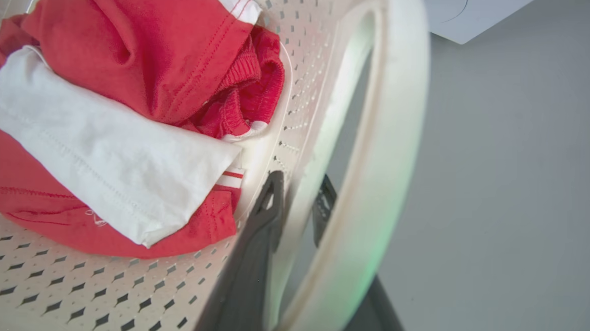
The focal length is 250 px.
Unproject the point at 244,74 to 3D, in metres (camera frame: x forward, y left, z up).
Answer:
(0.183, 0.037, 0.068)

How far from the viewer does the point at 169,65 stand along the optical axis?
16.9cm

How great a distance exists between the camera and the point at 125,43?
0.16 metres

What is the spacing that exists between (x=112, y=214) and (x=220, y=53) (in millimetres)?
130

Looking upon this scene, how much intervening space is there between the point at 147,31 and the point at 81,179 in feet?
0.36

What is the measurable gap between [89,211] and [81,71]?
3.66 inches

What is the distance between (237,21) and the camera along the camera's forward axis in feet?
0.57

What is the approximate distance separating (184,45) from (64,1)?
83 millimetres

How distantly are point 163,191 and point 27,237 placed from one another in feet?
0.35

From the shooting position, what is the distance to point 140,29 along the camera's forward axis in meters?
0.17

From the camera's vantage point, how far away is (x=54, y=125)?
0.15 metres

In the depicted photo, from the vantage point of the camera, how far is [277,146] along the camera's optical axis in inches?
8.19

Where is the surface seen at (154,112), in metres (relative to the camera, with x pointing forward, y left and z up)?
(0.167, 0.095, 0.036)

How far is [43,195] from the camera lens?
0.16 metres

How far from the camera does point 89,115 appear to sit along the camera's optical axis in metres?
0.15

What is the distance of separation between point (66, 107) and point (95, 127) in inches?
0.83

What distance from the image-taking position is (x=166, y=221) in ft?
0.55

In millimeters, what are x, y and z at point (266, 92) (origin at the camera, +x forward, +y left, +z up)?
(207, 24, 62)
